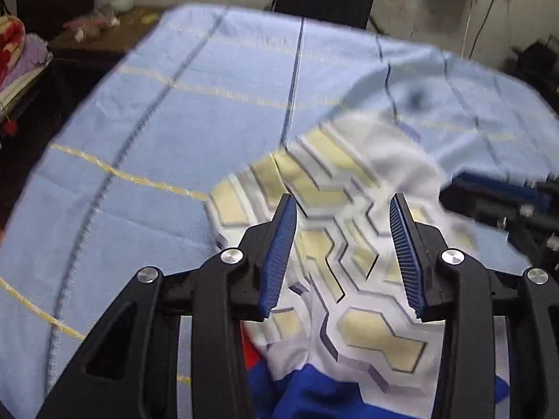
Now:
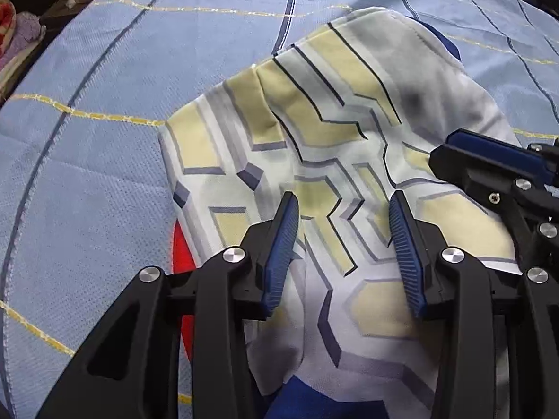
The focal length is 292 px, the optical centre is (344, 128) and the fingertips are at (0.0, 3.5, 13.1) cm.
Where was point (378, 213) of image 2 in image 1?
[359, 255]
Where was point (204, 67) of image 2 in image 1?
[226, 148]
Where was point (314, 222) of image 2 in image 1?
[315, 262]
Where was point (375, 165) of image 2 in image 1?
[358, 220]
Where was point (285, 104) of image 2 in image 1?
[293, 179]
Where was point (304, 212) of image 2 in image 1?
[308, 253]
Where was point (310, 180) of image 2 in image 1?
[312, 231]
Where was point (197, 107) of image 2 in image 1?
[230, 184]
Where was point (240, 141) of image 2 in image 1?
[260, 204]
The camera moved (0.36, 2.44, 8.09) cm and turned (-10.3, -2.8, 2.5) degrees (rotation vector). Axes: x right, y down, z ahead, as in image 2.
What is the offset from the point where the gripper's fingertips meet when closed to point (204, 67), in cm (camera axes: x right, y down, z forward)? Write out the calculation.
In image 1: (226, 148)
Lens distortion: too large to triangulate
Estimated depth ≈ 20.8 cm
Right of the camera ≈ -11.0 cm
Down from the camera ≈ -4.8 cm
From the fingertips = (right, down, depth) - fingertips = (-11.0, -4.8, 20.8) - (0.0, 3.5, 13.1) = (-11.0, -8.3, 7.7) cm
Between the fingers? no
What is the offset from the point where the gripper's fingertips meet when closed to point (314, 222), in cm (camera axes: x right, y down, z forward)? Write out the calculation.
In image 1: (315, 262)
Lens distortion: too large to triangulate
Estimated depth ≈ 11.5 cm
Right of the camera ≈ -1.2 cm
Down from the camera ≈ 3.9 cm
From the fingertips = (right, down, depth) - fingertips = (-1.2, 3.9, 11.5) - (0.0, 3.5, 13.1) = (-1.2, 0.4, -1.6) cm
Between the fingers? yes
